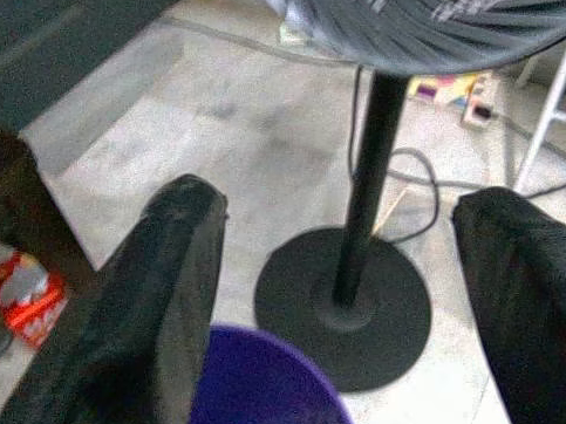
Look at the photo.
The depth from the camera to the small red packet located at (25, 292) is 695 millimeters.
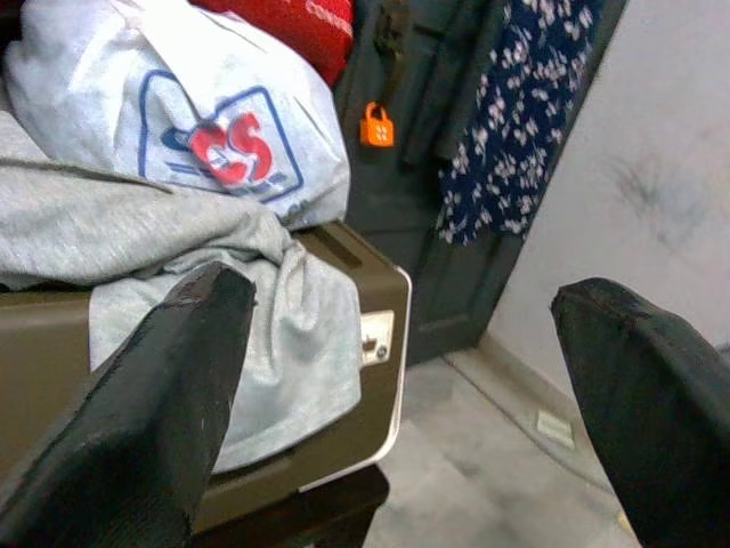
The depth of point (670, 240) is 1141 millimeters.
